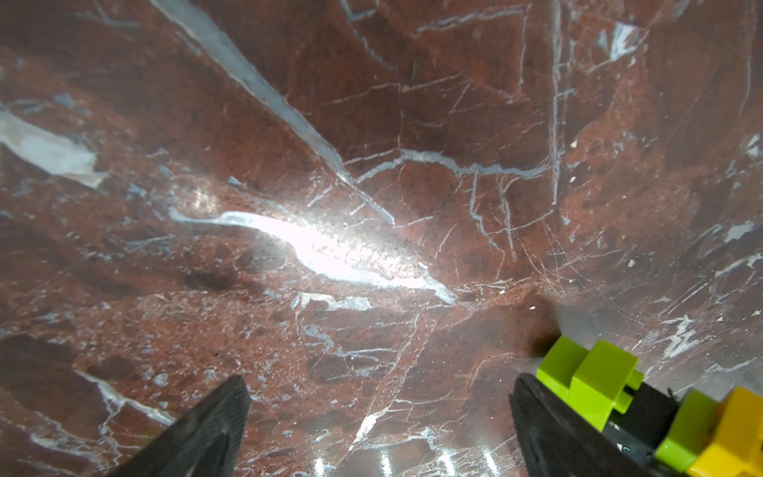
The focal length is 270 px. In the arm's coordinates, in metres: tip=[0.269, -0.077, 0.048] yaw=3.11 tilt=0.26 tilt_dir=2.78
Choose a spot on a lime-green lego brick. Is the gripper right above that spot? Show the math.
Lime-green lego brick: at (682, 446)
Spot straight below the gripper: (360, 305)
Gap right in the image ≈ 0.141 m
Gap up in the image ≈ -0.055 m
Image right, in the arm's axes = (cos(yaw), sin(yaw)) = (cos(3.11), sin(3.11)) = (-1.000, 0.032)
Image up, in the arm's axes = (-sin(yaw), cos(yaw)) = (-0.032, -1.000)
Move = gap right × image right + gap up × image up = 0.141 × (-1.000, 0.032) + (-0.055) × (-0.032, -1.000) = (-0.139, 0.060) m
Target = tip + move = (0.269, -0.077) + (-0.139, 0.060) = (0.130, -0.017) m
Length of the move = √((-0.139)² + 0.060²) = 0.151 m
Lined up (within 0.02 m)? 0.151 ≥ 0.02, so no
